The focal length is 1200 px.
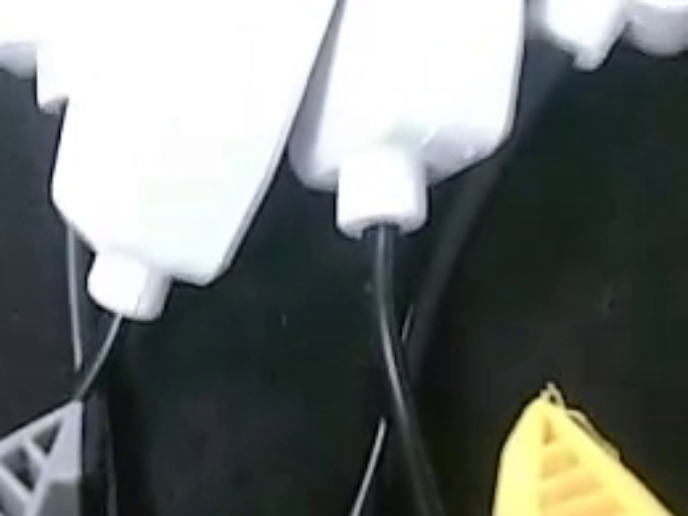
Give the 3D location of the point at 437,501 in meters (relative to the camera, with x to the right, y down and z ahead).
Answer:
(0.011, 0.030, 0.154)

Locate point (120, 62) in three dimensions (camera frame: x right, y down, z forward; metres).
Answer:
(-0.028, -0.024, 0.147)

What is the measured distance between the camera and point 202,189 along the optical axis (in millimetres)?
146

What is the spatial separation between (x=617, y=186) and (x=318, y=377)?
0.151 feet

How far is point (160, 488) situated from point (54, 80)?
2.31 inches

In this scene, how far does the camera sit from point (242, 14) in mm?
145

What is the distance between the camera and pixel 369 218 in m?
0.15

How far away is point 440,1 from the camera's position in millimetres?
147

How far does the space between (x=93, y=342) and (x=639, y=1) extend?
8.3 centimetres

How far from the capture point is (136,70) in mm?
146

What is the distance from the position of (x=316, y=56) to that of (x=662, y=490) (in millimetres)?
67

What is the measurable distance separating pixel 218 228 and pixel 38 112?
0.156 ft

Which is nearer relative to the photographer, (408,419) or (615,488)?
(615,488)

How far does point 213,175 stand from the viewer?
14.6cm

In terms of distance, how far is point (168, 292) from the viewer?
0.550 feet

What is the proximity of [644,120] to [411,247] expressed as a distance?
3.4cm

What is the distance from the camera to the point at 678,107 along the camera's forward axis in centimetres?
16.6

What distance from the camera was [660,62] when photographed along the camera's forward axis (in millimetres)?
168

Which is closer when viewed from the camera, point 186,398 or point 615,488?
point 615,488

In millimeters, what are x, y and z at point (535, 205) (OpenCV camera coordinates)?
(25, -7, 165)
